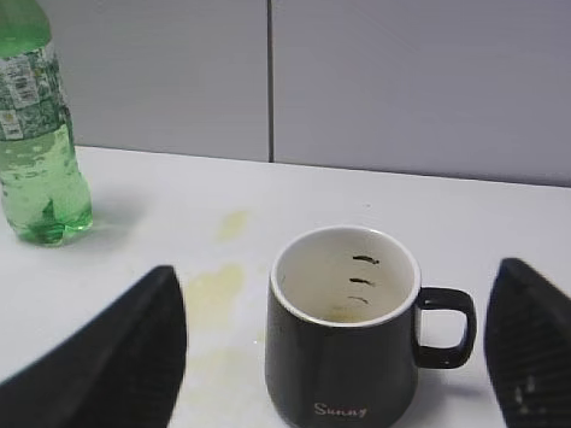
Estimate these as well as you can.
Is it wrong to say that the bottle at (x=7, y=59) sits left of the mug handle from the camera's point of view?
no
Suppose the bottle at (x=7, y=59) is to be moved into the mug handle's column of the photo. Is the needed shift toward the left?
no
